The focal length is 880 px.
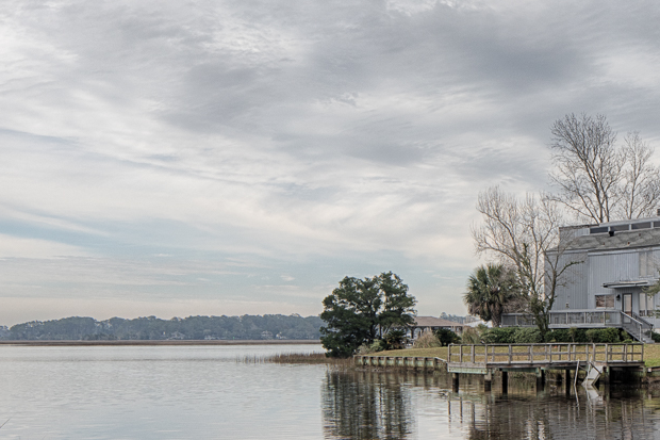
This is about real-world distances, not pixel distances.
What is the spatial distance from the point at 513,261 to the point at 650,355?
16.9 meters

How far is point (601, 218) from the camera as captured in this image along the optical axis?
212 feet

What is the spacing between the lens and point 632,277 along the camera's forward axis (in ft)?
180

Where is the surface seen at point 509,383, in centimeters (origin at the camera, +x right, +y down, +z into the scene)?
(981, 889, 4698)

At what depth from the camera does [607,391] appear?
39274 millimetres

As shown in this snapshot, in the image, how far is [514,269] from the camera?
6365 centimetres

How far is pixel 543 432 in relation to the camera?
80.3 ft

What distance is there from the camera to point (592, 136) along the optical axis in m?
64.9

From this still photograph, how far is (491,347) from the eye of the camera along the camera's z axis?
47072mm

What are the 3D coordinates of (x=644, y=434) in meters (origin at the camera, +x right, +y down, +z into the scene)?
(8.51, 5.77, 22.48)

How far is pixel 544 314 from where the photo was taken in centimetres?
5433

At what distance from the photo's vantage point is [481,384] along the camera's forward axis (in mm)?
46863

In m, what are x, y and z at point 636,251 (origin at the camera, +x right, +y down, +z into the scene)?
(19.65, 1.91, 54.56)
